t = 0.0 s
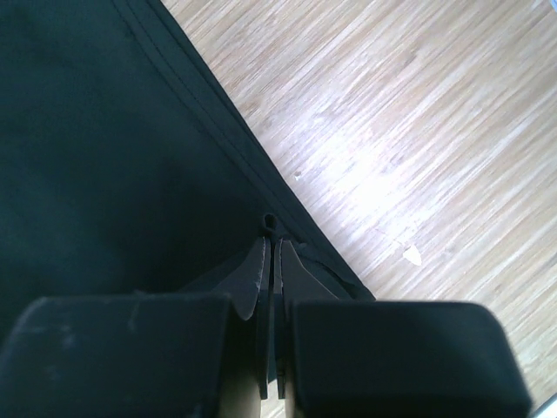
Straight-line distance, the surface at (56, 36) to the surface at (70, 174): seven centimetres.
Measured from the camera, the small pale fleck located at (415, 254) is twenty-two centimetres away.
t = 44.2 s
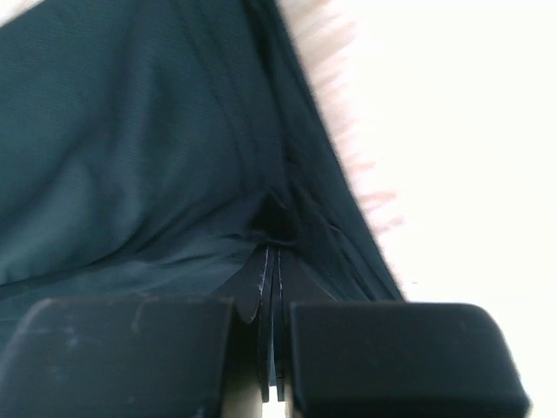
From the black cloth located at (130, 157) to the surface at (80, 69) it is four centimetres.
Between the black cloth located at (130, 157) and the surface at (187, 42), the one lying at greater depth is the black cloth located at (130, 157).
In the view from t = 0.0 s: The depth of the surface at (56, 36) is eighteen centimetres.
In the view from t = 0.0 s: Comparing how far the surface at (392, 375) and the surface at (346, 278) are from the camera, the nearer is the surface at (392, 375).
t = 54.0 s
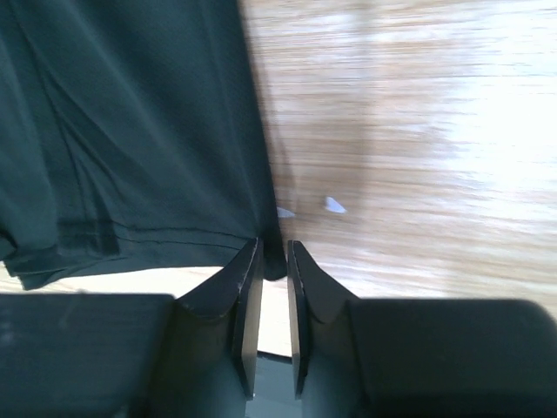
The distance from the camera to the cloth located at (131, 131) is sixteen centimetres.
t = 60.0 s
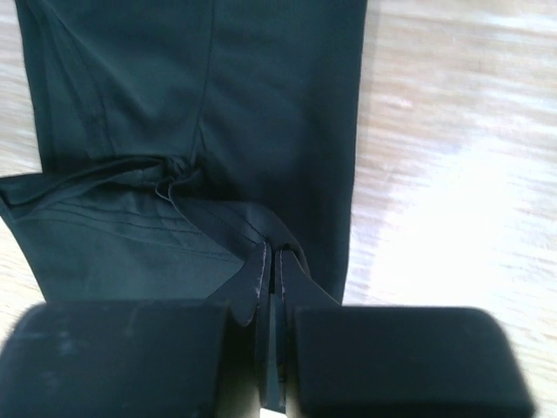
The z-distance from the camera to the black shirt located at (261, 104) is nineteen centimetres.
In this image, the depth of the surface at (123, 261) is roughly twenty-four centimetres.
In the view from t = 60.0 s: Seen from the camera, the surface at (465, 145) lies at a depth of eighteen centimetres.
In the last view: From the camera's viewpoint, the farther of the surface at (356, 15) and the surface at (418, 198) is the surface at (418, 198).
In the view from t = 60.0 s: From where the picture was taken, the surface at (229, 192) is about twenty-one centimetres away.
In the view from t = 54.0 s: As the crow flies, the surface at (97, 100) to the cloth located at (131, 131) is two centimetres.
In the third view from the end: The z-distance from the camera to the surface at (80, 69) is thirteen centimetres.
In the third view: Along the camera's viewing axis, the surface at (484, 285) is fourteen centimetres out.
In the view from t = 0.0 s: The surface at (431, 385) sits three centimetres from the camera.
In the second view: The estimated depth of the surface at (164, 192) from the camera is fifteen centimetres.
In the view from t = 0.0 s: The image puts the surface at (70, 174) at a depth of twenty centimetres.
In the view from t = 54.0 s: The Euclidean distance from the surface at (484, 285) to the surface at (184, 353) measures fourteen centimetres.
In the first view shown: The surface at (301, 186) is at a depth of twenty centimetres.
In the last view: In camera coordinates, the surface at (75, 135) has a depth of twenty-two centimetres.
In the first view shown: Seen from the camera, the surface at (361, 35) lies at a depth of twenty centimetres.
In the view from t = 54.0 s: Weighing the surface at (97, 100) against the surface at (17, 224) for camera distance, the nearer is the surface at (97, 100).
